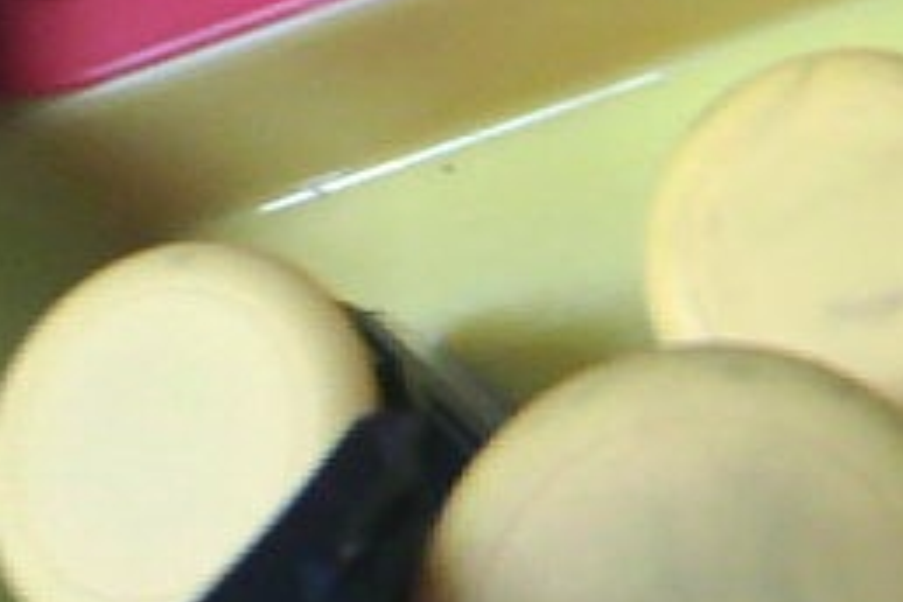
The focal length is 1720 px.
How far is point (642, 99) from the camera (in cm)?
24.5
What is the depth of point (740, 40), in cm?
24.5
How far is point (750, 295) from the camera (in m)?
0.156
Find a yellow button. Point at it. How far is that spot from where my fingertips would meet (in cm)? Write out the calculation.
Where the fingertips would meet: pixel (732, 541), depth ~ 11.7 cm
Yellow button: pixel (176, 397), depth ~ 16.2 cm
Ahead = object depth - fingertip depth = 16.2 - 11.7 = 4.5 cm
Right of the fingertips ~ -5.1 cm
Down from the fingertips ~ -0.1 cm
Straight-line distance = sqrt(ahead**2 + right**2 + down**2) = sqrt(4.5**2 + (-5.1)**2 + (-0.1)**2) = 6.8 cm
